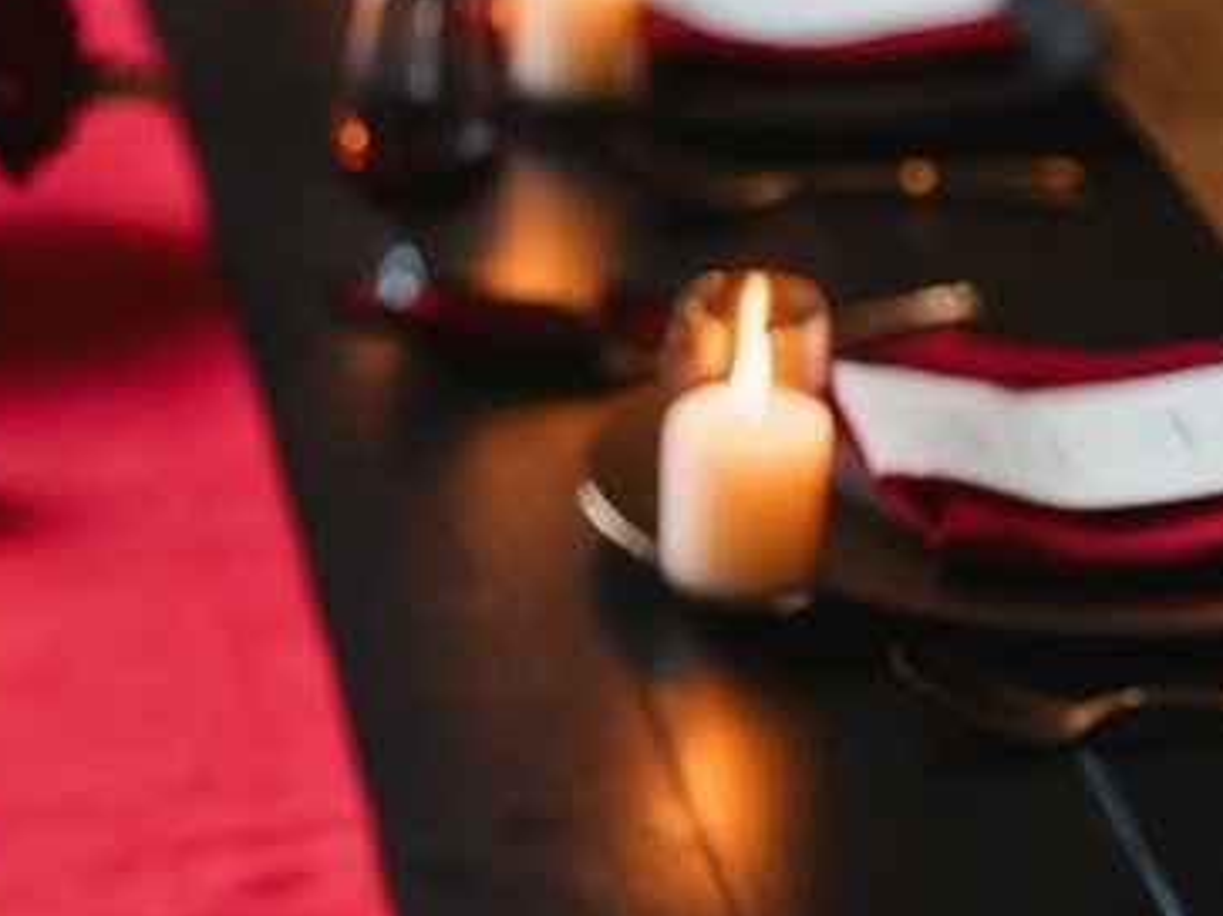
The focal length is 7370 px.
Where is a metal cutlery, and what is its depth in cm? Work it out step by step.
Pixel: (854, 180)
Opposite edges: (614, 156), (1089, 180)
Span in pixels = √((1089 - 614)² + (180 - 156)²) = 476 px
Real span ≈ 18.1 cm
Depth = focal length × real span / span in pixels = 7370 × 18.1 / 476 = 280.2 cm
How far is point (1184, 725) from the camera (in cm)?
238.0
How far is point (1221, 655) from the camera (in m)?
2.414
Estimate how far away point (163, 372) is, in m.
2.657
